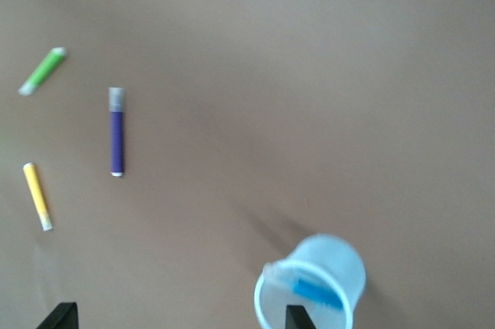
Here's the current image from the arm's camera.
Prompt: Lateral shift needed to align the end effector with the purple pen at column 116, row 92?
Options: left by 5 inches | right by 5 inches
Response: left by 5 inches

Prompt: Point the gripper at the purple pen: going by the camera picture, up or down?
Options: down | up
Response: up

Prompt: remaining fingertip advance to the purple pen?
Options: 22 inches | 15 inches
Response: 15 inches

